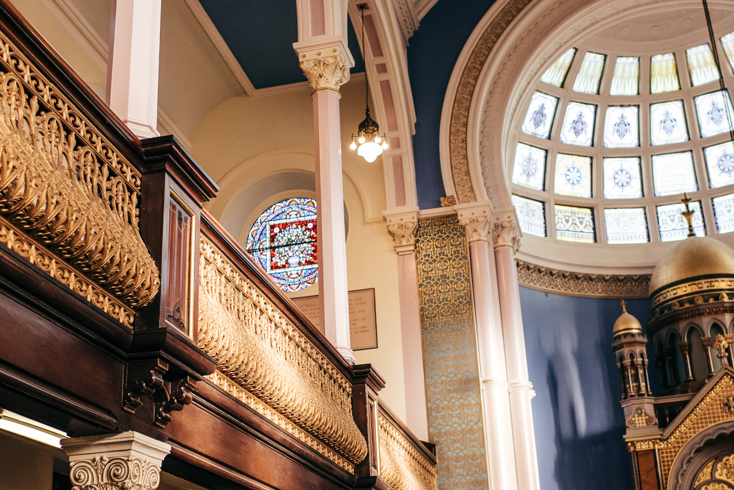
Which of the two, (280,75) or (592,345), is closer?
(280,75)

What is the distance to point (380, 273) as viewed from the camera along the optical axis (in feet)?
42.5

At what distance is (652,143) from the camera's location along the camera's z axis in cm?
1913

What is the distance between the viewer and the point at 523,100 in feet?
47.4

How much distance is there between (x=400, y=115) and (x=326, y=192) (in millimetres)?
5419

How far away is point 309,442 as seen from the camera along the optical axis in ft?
20.3

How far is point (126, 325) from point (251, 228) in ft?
35.8

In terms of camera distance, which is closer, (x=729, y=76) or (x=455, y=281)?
(x=455, y=281)

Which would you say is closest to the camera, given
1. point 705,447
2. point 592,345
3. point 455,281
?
point 455,281

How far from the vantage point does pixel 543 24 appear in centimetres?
1390

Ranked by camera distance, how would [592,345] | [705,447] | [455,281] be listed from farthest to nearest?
[592,345] → [705,447] → [455,281]

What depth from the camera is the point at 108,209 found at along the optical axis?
3774 mm

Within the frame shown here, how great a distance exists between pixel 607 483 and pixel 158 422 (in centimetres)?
1396

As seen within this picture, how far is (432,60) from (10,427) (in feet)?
35.0

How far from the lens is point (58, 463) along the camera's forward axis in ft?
28.9

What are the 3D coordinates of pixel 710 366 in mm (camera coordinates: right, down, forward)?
(6429, 2275, 16163)

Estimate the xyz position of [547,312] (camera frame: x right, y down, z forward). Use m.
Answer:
(3.59, 1.33, 17.31)

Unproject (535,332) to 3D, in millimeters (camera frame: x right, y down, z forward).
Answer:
(3269, 1695, 16923)

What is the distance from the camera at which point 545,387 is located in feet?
54.6

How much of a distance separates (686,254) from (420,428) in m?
7.92

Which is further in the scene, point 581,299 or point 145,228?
point 581,299

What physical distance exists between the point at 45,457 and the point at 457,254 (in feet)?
21.1

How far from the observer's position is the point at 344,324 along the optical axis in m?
7.90
